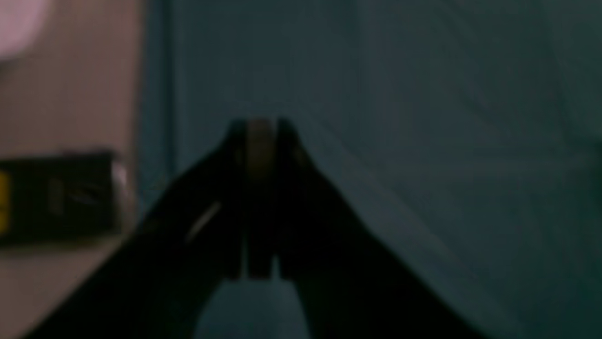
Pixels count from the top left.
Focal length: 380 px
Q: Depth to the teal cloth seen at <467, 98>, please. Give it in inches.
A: 11.2 inches
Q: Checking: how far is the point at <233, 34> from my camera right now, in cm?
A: 29.8 centimeters
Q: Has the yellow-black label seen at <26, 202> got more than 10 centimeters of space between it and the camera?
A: yes
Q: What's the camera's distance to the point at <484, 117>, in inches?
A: 11.1 inches
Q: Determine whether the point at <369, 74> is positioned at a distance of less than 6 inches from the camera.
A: no
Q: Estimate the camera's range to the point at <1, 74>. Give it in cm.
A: 29.0 centimeters
